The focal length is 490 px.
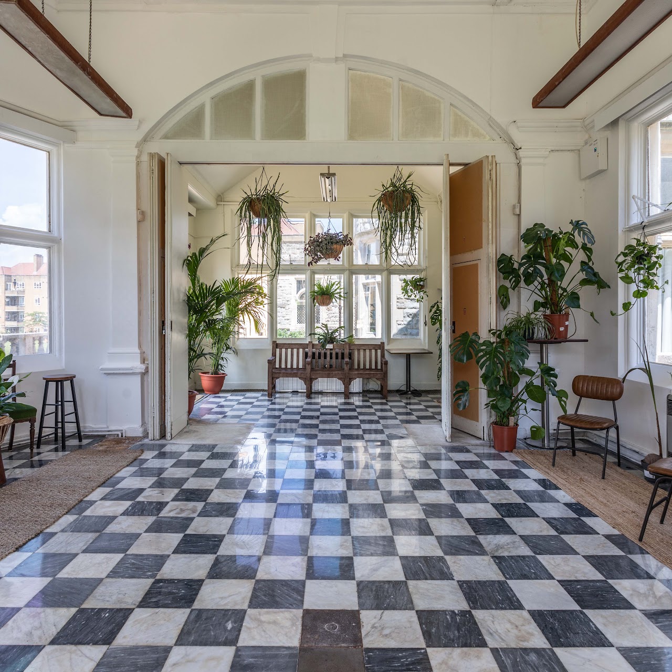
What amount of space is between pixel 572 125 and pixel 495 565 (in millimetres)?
4459

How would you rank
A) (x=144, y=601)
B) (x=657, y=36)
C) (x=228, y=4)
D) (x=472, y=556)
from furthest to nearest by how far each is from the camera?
1. (x=228, y=4)
2. (x=657, y=36)
3. (x=472, y=556)
4. (x=144, y=601)

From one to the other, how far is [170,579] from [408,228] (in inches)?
160

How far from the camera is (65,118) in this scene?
16.4 feet

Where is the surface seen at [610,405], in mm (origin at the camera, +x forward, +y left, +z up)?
(4719, -2660, -670)

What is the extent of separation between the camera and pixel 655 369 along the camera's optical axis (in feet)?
13.5

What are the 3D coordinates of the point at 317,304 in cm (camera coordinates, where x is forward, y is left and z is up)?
(829, 31, 54)

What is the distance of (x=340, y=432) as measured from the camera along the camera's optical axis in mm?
5438

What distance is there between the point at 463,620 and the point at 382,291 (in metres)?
6.67

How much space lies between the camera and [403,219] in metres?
5.24

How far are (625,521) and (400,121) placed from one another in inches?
162

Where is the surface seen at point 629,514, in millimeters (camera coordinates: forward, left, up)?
(3209, -1934, -1179)

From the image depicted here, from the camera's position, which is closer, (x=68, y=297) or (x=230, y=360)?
(x=68, y=297)

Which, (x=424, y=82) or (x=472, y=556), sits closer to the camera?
(x=472, y=556)

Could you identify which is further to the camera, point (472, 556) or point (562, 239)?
point (562, 239)

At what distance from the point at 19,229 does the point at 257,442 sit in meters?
3.14

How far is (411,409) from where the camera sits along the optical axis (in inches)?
267

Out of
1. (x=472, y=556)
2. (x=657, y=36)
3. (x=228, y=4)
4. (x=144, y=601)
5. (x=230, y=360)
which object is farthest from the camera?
(x=230, y=360)

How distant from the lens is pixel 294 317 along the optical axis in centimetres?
851

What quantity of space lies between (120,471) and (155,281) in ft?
6.47

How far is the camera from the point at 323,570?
249cm

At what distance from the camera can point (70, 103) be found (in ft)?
16.4

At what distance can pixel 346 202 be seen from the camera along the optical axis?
329 inches
